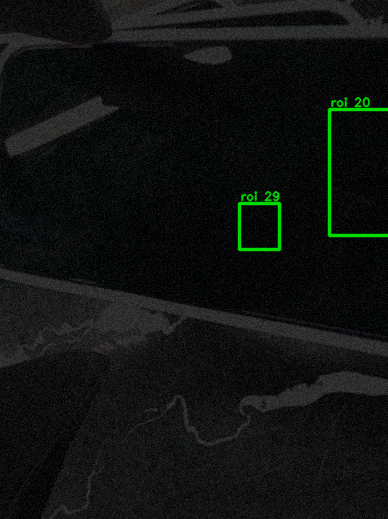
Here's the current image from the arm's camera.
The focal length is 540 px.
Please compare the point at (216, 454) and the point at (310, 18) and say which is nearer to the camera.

The point at (310, 18) is closest.

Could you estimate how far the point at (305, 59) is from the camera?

About 0.127 m from the camera.

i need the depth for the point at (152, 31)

The point at (152, 31) sits about 0.141 m away.

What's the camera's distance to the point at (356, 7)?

Somewhere near 0.157 m.

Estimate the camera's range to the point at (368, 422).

Approximately 0.159 m.

